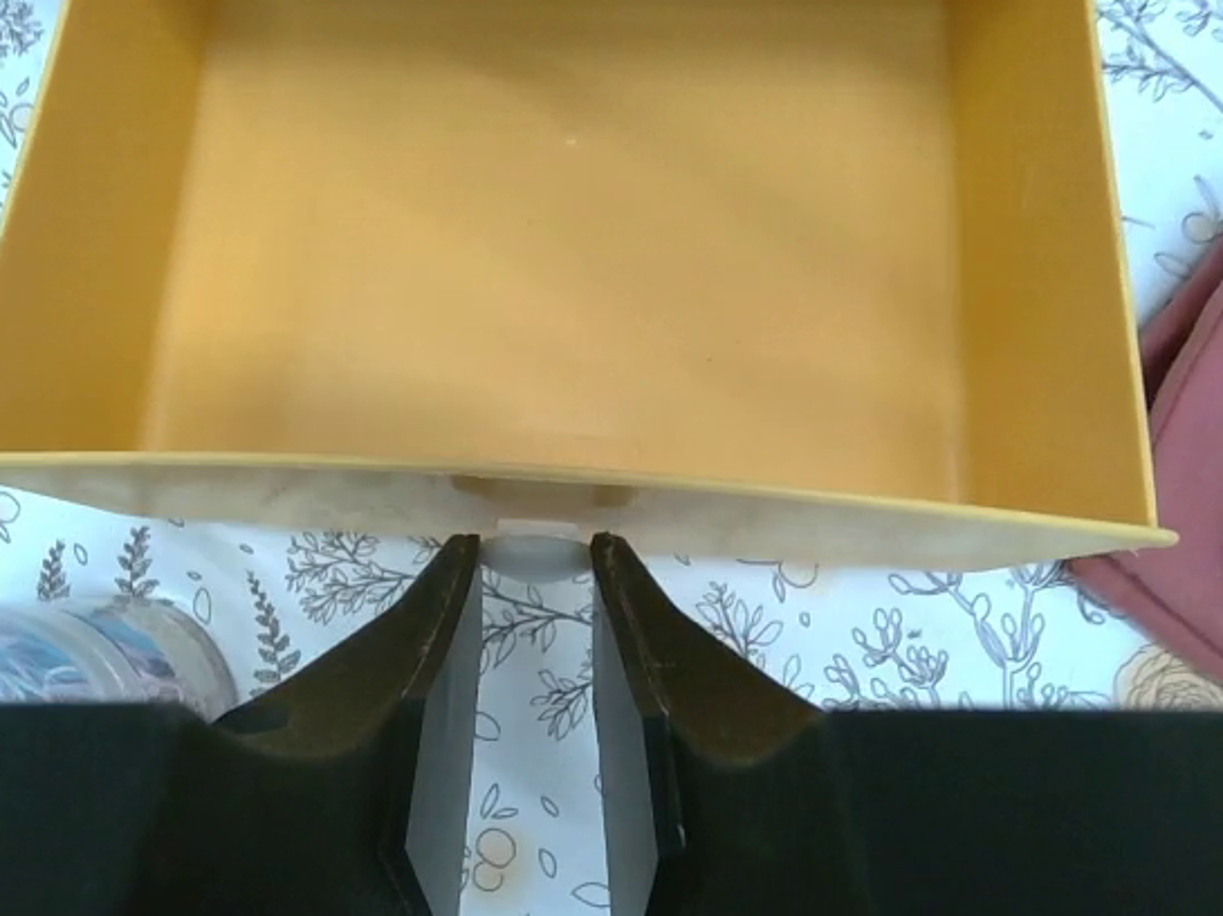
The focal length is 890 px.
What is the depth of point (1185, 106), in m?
0.226
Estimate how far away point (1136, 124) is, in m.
0.225
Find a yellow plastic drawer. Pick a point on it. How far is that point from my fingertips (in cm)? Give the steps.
Where the fingertips would meet: pixel (537, 557), depth ≈ 14.9 cm
Yellow plastic drawer: pixel (676, 221), depth ≈ 21.4 cm
Ahead = object depth - fingertip depth = 21.4 - 14.9 = 6.5 cm
Right of the fingertips ≈ 3.3 cm
Down from the fingertips ≈ -7.3 cm
Total distance = √(ahead² + right² + down²) = √(6.5² + 3.3² + (-7.3)²) = 10.3 cm
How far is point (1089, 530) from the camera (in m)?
0.142
